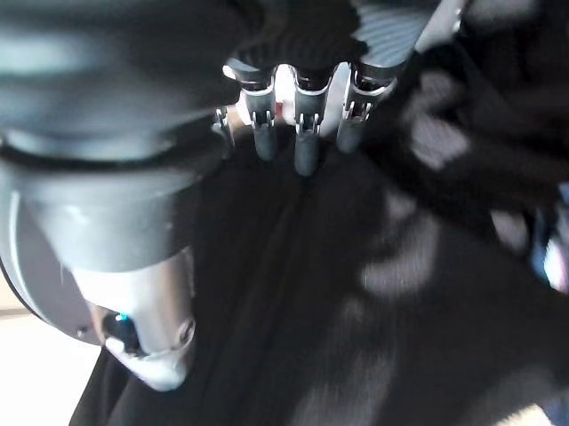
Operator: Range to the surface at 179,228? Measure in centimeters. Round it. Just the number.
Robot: 6
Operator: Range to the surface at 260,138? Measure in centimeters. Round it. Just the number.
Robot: 14
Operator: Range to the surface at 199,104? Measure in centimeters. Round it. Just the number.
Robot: 5
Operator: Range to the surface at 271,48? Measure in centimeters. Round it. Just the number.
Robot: 8
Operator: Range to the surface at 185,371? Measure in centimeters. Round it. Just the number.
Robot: 9
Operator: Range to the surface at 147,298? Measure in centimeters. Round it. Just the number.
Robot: 7
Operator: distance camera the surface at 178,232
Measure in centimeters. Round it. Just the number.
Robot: 6
